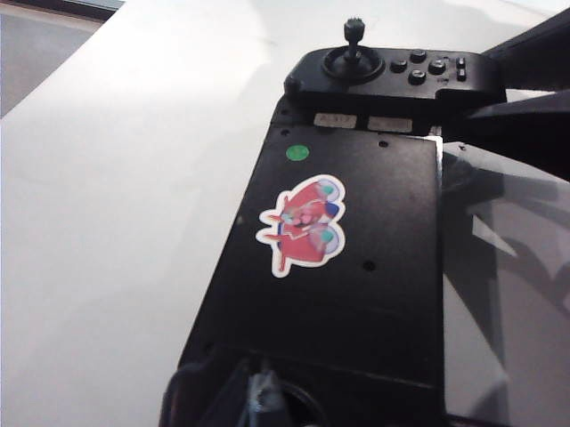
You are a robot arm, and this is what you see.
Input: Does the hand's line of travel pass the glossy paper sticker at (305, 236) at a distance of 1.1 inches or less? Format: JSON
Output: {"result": true}
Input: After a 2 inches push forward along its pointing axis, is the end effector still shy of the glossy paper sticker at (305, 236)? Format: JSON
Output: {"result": true}
